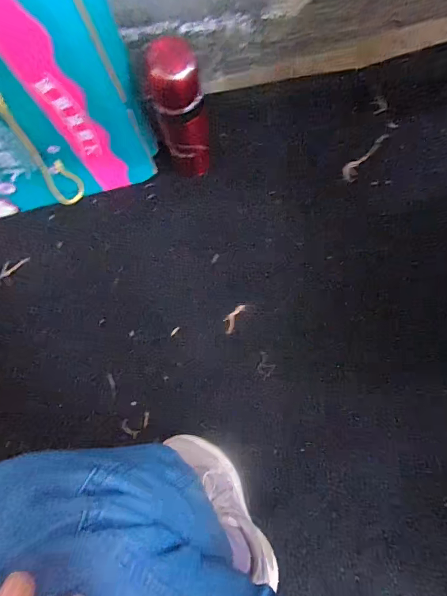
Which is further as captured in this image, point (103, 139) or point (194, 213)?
point (194, 213)

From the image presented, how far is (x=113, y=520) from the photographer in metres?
0.207

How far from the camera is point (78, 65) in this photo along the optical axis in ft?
1.363

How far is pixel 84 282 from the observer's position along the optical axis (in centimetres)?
64.2

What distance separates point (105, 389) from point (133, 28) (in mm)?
535

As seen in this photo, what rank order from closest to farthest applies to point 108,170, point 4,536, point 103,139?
point 4,536 < point 103,139 < point 108,170

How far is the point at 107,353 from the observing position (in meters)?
0.633

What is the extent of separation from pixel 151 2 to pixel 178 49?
14.0 centimetres

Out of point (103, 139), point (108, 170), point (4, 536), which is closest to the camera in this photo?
point (4, 536)

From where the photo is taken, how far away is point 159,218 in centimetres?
63.2

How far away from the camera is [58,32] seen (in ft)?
1.229

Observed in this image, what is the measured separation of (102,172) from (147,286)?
0.646 feet

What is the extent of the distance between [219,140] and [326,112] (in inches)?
7.16

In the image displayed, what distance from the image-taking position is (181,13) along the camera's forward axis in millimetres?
506

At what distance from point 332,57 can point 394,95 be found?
0.421 feet

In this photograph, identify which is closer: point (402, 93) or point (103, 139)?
point (103, 139)

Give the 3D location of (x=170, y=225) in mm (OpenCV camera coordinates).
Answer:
(-90, -123, 629)

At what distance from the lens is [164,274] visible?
633 mm

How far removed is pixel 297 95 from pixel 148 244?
345 millimetres

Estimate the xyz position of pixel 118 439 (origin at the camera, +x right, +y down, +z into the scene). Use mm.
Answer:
(-168, 225, 594)

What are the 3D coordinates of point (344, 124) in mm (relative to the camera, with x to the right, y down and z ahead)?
(204, -292, 626)

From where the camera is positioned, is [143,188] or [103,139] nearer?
[103,139]

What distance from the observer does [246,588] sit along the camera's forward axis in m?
0.279
